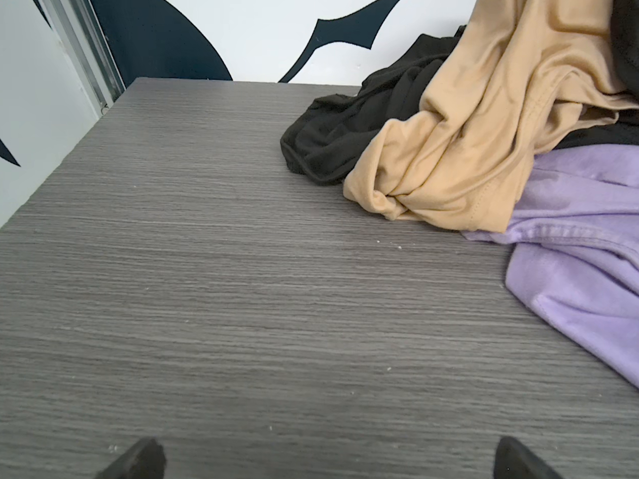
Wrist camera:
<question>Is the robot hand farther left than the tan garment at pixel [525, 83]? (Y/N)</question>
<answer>Y</answer>
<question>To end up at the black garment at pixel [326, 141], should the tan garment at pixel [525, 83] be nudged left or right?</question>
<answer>left</answer>
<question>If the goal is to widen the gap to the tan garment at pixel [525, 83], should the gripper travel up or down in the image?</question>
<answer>down</answer>
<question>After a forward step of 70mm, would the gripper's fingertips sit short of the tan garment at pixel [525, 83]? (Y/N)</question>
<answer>Y</answer>
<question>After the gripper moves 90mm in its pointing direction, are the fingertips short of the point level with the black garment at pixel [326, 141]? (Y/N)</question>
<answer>Y</answer>
